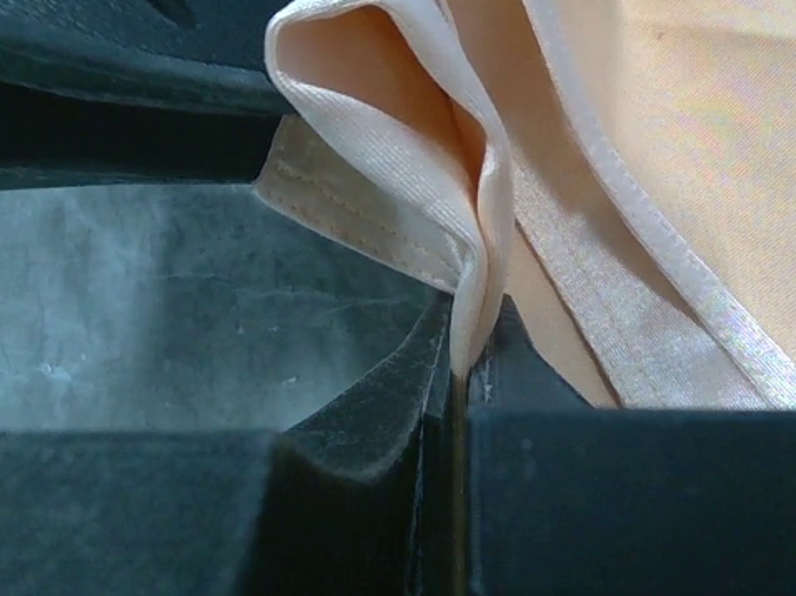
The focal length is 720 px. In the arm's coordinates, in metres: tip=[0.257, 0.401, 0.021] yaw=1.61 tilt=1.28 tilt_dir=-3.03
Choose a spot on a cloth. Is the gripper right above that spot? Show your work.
Cloth: at (618, 132)
Spot straight below the gripper: (478, 310)
Gap right in the image ≈ 0.031 m
Gap up in the image ≈ 0.038 m
Image right, in the arm's axes = (cos(yaw), sin(yaw)) = (cos(1.61), sin(1.61)) = (-0.039, 0.999)
Image up, in the arm's axes = (-sin(yaw), cos(yaw)) = (-0.999, -0.039)
Move = gap right × image right + gap up × image up = 0.031 × (-0.039, 0.999) + 0.038 × (-0.999, -0.039) = (-0.039, 0.029) m
Goal = tip + move = (0.257, 0.401) + (-0.039, 0.029) = (0.218, 0.430) m
Length of the move = √((-0.039)² + 0.029²) = 0.049 m
Lined up (within 0.02 m)? 0.049 ≥ 0.02, so no
